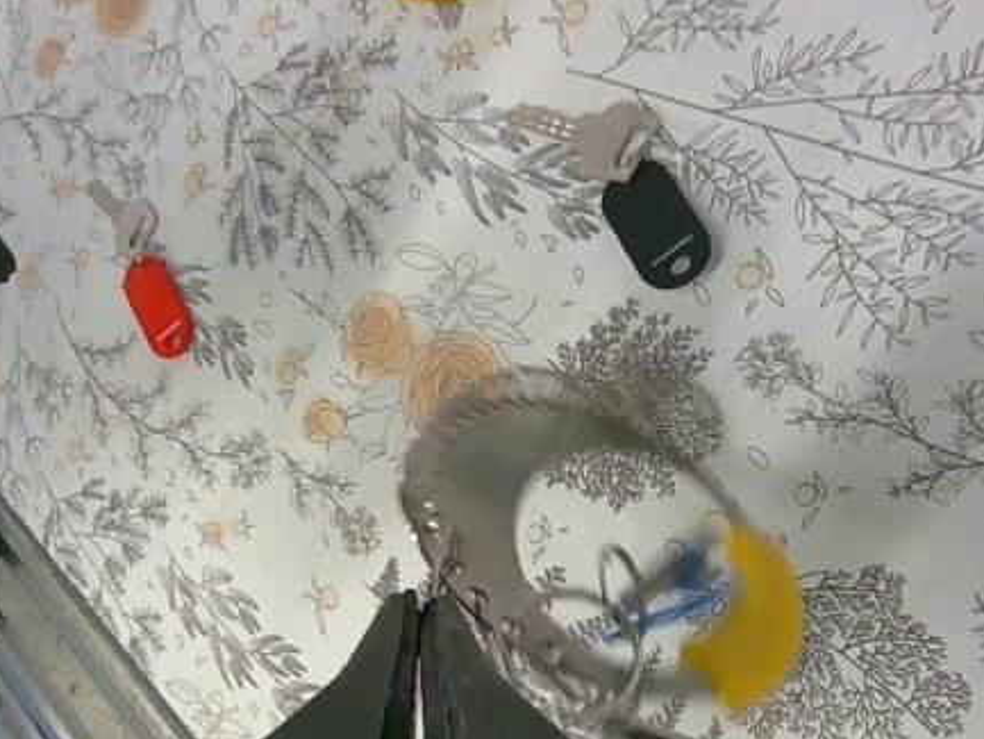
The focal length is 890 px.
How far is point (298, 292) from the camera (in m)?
0.340
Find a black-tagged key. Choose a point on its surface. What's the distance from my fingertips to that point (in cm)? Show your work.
Where the fingertips would meet: pixel (424, 610), depth ≈ 14.9 cm
Black-tagged key: pixel (651, 214), depth ≈ 26.1 cm
Ahead = object depth - fingertip depth = 26.1 - 14.9 = 11.2 cm
Right of the fingertips ≈ 6.6 cm
Down from the fingertips ≈ -10.2 cm
Straight-line distance = √(ahead² + right² + down²) = √(11.2² + 6.6² + (-10.2)²) = 16.5 cm
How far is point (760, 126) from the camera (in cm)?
25.3
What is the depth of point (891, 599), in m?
0.232
